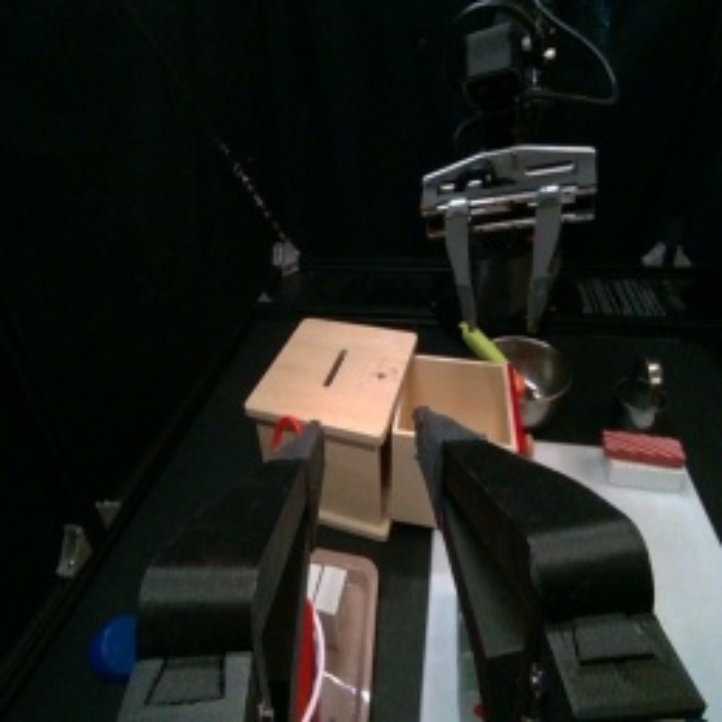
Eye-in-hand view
[INFO] spatial distance the surface at (331, 80) to the surface at (18, 260): 57 centimeters
[INFO] the surface at (18, 260)/the surface at (667, 74) closer to camera: the surface at (18, 260)
[INFO] the surface at (613, 619) camera distance: 7 centimeters
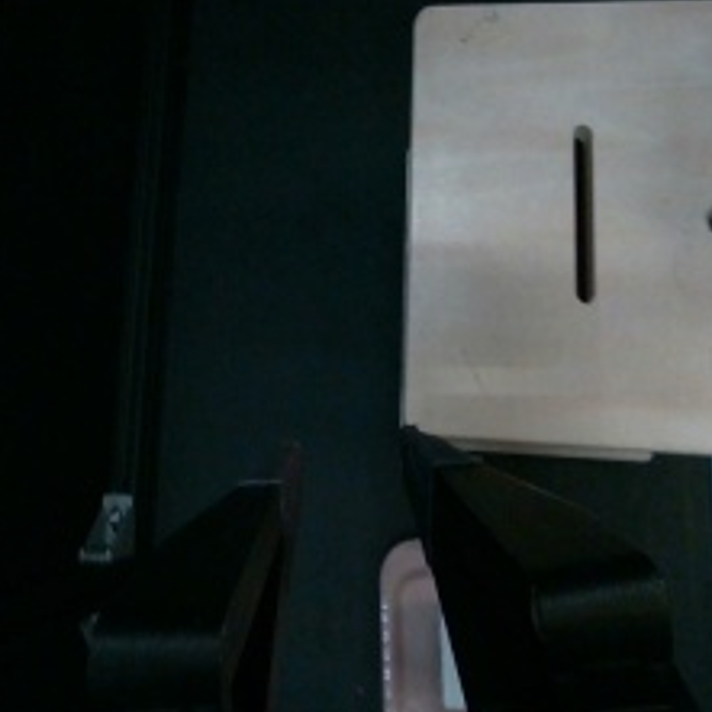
[INFO] spatial distance the surface at (136, 124) to the surface at (246, 111): 8 centimeters
[INFO] the surface at (327, 217) camera distance: 34 centimeters
